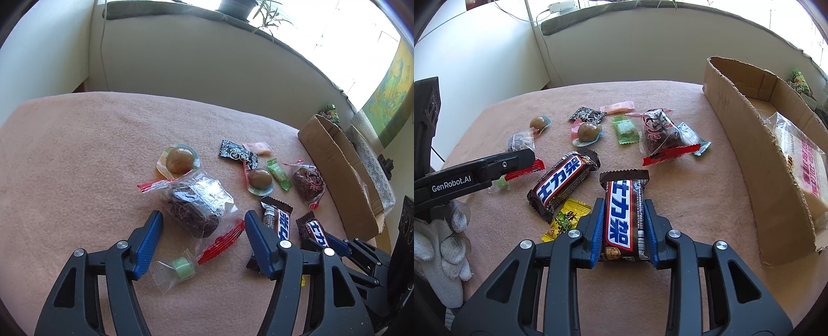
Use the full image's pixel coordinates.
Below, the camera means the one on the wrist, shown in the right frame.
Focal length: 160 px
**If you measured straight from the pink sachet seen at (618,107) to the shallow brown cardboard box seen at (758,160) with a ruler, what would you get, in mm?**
175

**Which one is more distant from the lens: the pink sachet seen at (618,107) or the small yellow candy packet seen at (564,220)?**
pink sachet

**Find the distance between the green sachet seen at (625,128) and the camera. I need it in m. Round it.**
0.18

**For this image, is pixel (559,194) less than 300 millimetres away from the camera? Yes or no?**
yes

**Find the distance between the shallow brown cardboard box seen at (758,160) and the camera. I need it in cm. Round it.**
9

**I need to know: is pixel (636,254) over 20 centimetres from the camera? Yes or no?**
no

